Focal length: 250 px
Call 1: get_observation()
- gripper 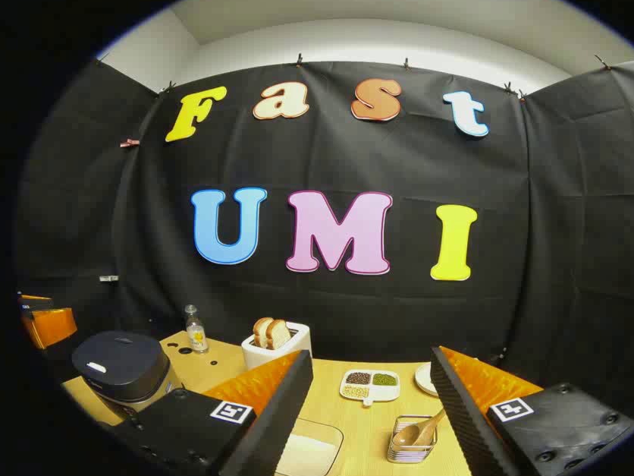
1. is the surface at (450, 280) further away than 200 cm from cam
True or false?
False.
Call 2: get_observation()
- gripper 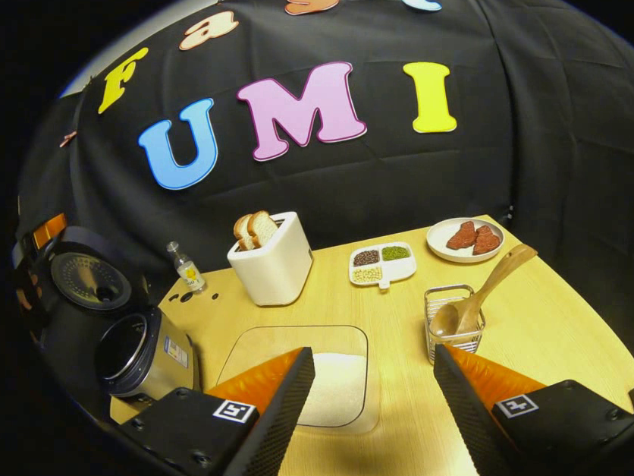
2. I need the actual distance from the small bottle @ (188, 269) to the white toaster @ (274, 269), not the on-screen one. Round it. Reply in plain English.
The 3D distance between the small bottle @ (188, 269) and the white toaster @ (274, 269) comes to 37 cm.
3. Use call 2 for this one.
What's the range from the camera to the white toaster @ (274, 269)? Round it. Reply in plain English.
Relative to the camera, the white toaster @ (274, 269) sits at a depth of 51 cm.
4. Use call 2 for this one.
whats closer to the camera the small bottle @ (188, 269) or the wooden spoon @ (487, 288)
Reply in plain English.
Of the small bottle @ (188, 269) and the wooden spoon @ (487, 288), the shallower in depth is the wooden spoon.
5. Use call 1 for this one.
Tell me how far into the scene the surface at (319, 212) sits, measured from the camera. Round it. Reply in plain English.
The camera's distance to the surface at (319, 212) comes out to 84 cm.
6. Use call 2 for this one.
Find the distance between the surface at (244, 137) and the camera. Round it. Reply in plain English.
The depth of the surface at (244, 137) is 69 cm.
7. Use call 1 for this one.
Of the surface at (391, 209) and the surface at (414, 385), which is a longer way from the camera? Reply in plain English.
Looking at the surface at (391, 209) and the surface at (414, 385), the one further back is the surface at (391, 209).
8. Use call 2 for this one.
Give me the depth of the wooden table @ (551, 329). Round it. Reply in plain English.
The z-distance from the camera to the wooden table @ (551, 329) is 22 cm.
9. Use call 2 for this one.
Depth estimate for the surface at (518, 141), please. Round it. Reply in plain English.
Seen from the camera, the surface at (518, 141) lies at a depth of 64 cm.
